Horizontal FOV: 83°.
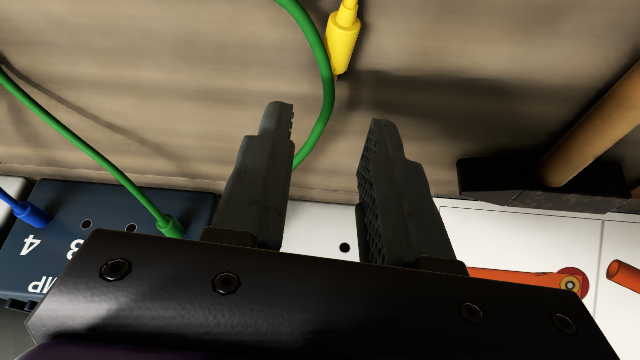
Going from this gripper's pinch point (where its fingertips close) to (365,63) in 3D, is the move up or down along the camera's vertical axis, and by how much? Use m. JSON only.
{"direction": "up", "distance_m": 0.045}

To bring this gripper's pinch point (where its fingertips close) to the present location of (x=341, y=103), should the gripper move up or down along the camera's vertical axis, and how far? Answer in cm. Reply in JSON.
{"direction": "up", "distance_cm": 3.0}

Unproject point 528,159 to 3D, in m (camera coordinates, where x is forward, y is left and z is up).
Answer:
(0.248, -0.142, 0.014)

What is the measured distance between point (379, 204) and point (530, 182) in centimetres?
18.2

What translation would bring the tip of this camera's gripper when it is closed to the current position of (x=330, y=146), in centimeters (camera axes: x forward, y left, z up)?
(11.1, -0.5, 0.8)

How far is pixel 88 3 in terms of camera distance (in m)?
0.18

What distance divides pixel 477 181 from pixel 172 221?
24.1 centimetres

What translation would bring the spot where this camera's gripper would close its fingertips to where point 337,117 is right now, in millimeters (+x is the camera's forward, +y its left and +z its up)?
(82, -8, 24)

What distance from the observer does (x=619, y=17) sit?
0.515 feet

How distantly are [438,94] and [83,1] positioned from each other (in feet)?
0.62

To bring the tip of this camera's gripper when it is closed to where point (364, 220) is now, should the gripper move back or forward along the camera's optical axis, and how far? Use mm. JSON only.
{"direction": "back", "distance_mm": 24}

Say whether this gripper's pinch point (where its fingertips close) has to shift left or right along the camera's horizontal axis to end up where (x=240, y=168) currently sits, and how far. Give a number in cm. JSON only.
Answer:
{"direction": "left", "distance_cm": 2.5}

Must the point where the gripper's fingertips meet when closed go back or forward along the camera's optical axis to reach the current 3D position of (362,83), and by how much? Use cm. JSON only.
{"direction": "forward", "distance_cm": 5.3}

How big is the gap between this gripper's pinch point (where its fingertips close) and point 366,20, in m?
0.06

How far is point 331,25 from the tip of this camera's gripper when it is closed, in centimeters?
5.2

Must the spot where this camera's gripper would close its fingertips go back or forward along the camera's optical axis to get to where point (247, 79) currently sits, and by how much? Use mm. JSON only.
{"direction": "forward", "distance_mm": 59}

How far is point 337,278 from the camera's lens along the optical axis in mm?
65

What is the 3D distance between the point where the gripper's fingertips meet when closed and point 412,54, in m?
0.07

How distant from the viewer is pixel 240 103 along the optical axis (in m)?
0.23

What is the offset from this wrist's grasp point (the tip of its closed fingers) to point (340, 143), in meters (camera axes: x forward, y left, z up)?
(0.107, -0.012, 0.009)
